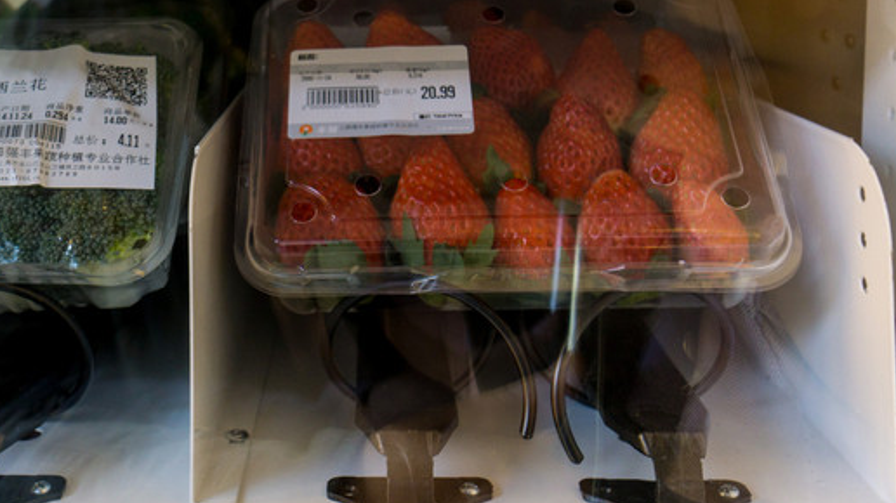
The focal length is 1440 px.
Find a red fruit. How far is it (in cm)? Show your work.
Position in the image: (436, 200)
Edge pixels: (417, 139), (457, 248)
Span in the image = √((457 - 417)² + (248 - 139)²) = 116 px
True span ≈ 3.9 cm
Distance from the camera = focal length × true span / span in the image = 1440 × 3.9 / 116 = 48.4 cm
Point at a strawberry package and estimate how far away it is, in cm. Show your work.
Position in the image: (507, 137)
Edge pixels: (247, 132), (768, 153)
Span in the image = √((768 - 247)² + (153 - 132)²) = 521 px
True span ≈ 17.9 cm
Distance from the camera = focal length × true span / span in the image = 1440 × 17.9 / 521 = 49.5 cm
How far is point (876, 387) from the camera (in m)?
0.444
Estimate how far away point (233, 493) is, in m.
0.461
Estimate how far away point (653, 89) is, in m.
0.508
